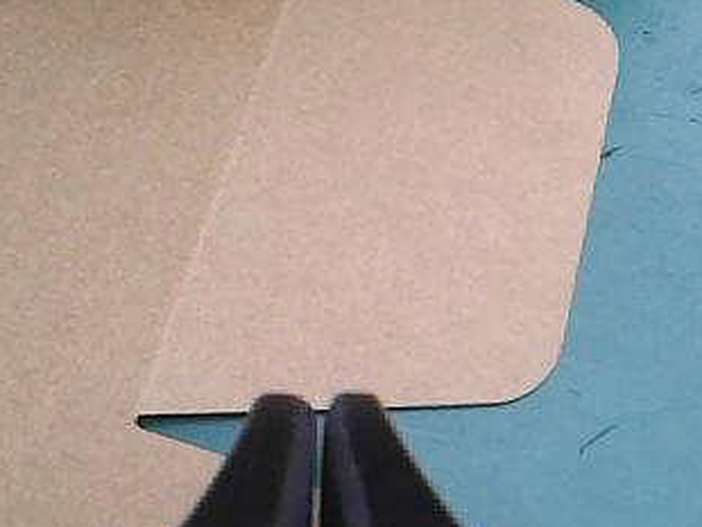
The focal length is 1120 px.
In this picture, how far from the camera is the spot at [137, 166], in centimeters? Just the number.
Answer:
30.3
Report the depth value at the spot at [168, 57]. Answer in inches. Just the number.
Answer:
12.4
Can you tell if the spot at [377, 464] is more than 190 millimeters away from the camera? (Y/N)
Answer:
N.
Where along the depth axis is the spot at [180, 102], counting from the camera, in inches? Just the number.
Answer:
12.2
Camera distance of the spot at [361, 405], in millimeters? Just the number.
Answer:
117
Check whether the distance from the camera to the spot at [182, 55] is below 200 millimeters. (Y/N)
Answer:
N.
